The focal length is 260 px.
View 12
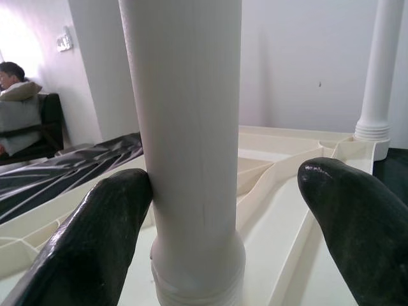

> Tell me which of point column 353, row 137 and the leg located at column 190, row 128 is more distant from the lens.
point column 353, row 137
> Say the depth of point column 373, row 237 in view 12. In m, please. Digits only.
0.063
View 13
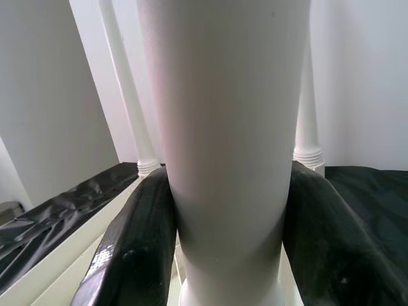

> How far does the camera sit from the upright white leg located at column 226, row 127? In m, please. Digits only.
0.057
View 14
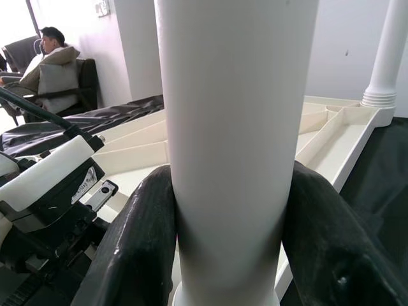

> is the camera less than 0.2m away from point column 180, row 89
Yes.
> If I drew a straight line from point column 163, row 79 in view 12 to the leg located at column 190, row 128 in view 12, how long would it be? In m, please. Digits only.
0.016
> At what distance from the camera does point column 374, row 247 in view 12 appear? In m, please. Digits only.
0.062
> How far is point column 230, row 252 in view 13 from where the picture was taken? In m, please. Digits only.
0.070
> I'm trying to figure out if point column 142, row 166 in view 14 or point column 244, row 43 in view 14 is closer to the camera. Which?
point column 244, row 43 in view 14
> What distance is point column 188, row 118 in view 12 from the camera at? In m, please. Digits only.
0.077
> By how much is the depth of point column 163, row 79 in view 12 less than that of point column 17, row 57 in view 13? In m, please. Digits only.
0.764
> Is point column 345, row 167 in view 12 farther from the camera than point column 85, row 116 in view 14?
No.
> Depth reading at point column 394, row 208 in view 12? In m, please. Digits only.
0.062
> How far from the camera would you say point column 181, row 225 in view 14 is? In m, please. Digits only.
0.076
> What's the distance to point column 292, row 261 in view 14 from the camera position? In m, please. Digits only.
0.072
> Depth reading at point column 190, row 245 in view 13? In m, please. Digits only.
0.077
